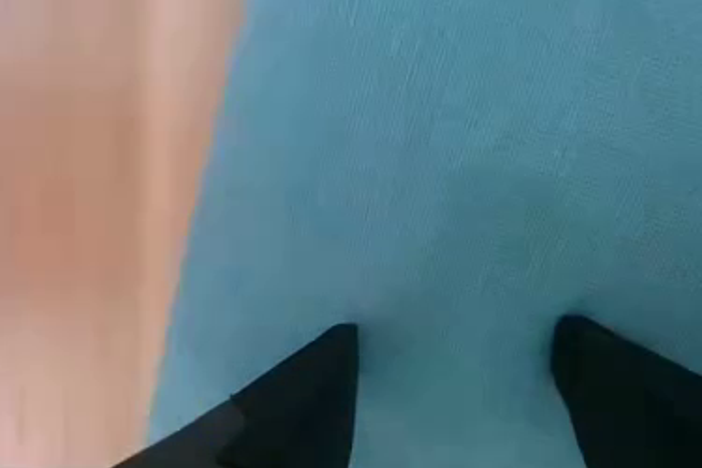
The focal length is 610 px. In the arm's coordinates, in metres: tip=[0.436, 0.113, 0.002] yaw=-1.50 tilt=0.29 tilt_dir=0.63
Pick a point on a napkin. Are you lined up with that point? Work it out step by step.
Napkin: at (592, 113)
Going straight down, the gripper lands at: (465, 355)
Gap right in the image ≈ 0.021 m
Gap up in the image ≈ 0.042 m
Image right, in the arm's axes = (cos(yaw), sin(yaw)) = (cos(-1.50), sin(-1.50)) = (0.071, -0.997)
Image up, in the arm's axes = (-sin(yaw), cos(yaw)) = (0.997, 0.071)
Move = gap right × image right + gap up × image up = 0.021 × (0.071, -0.997) + 0.042 × (0.997, 0.071) = (0.043, -0.018) m
New position = tip + move = (0.436, 0.113) + (0.043, -0.018) = (0.479, 0.095) m
Distance to move = √(0.043² + (-0.018)²) = 0.047 m
Lined up (within 0.02 m)? 0.047 ≥ 0.02, so no
